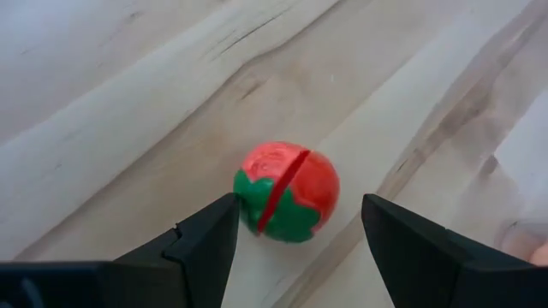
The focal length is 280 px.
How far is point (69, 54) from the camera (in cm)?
12.2
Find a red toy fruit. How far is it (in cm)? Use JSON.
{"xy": [287, 192], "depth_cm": 10.5}
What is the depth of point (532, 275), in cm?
4.4
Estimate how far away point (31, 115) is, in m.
0.12
